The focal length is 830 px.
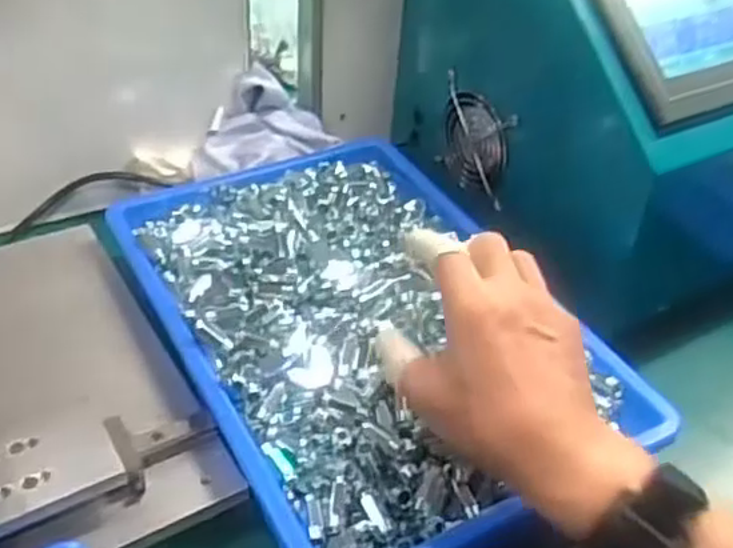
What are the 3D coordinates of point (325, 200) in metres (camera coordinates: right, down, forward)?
(-0.030, -0.054, 0.606)

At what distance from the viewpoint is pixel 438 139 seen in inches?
28.05

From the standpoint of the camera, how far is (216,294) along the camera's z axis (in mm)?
545

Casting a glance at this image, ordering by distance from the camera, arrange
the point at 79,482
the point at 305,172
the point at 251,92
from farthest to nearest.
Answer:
the point at 251,92 > the point at 305,172 > the point at 79,482

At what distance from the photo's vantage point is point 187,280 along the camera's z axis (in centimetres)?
56.1

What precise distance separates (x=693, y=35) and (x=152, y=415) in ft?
1.435

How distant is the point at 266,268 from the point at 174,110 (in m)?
0.219

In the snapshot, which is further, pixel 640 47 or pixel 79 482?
pixel 640 47

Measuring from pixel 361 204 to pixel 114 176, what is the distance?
236 mm

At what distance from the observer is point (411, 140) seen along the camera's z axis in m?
0.746

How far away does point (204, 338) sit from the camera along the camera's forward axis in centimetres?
52.1

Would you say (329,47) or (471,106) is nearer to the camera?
(471,106)

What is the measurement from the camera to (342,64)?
74.9cm

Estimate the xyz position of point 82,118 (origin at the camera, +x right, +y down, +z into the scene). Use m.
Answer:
(-0.223, -0.123, 0.655)

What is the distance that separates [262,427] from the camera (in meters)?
0.485

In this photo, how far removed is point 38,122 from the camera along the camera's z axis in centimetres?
64.0

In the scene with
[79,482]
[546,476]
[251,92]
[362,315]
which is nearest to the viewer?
[546,476]

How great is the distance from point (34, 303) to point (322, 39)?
1.096 ft

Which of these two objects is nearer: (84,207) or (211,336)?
(211,336)

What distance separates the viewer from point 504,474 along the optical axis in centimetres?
39.6

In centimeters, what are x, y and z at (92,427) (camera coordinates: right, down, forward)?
(-15.3, 8.5, 47.5)

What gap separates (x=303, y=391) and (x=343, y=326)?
4.8cm

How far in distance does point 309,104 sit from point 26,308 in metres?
0.320
